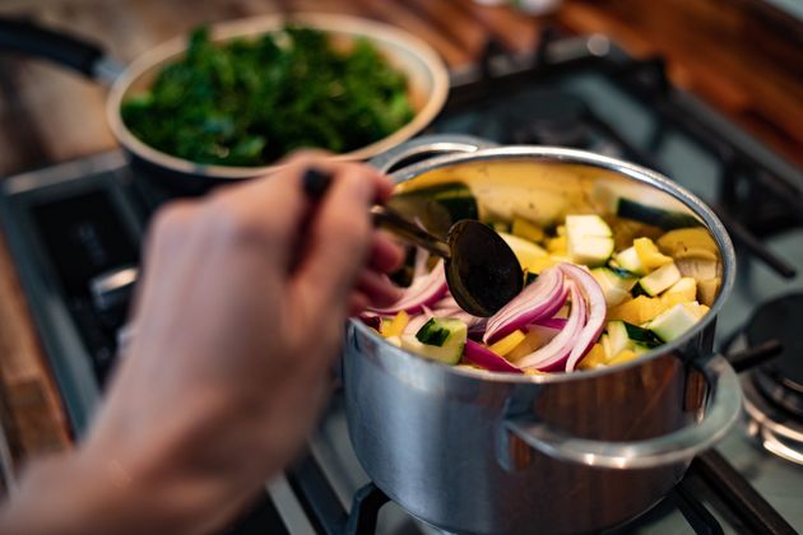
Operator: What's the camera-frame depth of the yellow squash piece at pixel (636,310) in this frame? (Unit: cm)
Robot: 69.7 cm.
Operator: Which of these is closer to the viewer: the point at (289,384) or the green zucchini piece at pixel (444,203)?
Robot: The point at (289,384).
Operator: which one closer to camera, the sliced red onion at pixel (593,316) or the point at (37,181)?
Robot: The sliced red onion at pixel (593,316).
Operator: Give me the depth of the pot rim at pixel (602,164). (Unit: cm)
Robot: 71.4 cm.
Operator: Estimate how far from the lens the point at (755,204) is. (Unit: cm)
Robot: 91.0 cm.
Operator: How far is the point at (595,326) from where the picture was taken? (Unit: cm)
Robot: 67.4 cm.
